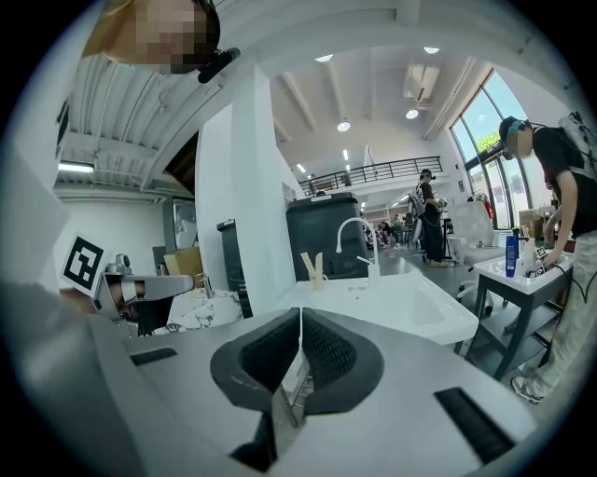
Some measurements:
Is the gap between the camera and the wooden clothespin seen at 315,274 smaller than 0.6 meters?
1: Yes 2: No
2

If you measured straight from point 328,129 to the wooden clothespin seen at 315,274 with a ruler, what would you get?
1: 6.32 meters 2: 11.88 meters 3: 41.94 meters 4: 22.32 meters
1

Tell me which of point 328,129 and point 200,133 sits nearer to the lens.
1: point 328,129 2: point 200,133
2

Compute the depth of point 170,208 in camera coordinates.
1: 2.42 meters 2: 1.66 meters 3: 1.13 meters 4: 3.54 meters
2

